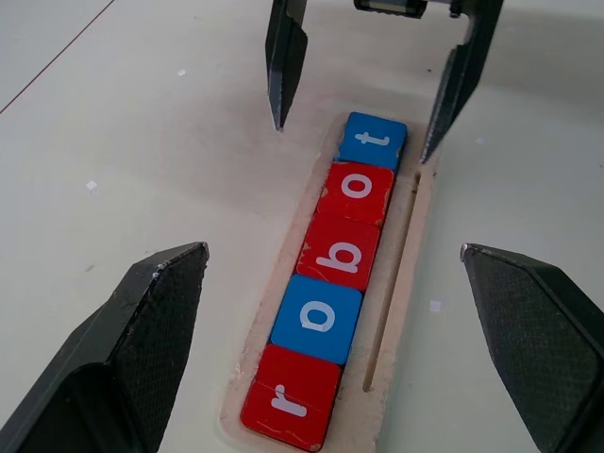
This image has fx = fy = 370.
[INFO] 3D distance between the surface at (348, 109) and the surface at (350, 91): 14 millimetres
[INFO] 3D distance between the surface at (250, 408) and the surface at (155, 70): 213 millimetres
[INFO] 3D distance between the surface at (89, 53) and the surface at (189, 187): 146 millimetres
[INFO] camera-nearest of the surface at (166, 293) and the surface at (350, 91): The surface at (166, 293)
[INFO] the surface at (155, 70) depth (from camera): 241 millimetres
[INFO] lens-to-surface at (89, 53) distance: 255 millimetres
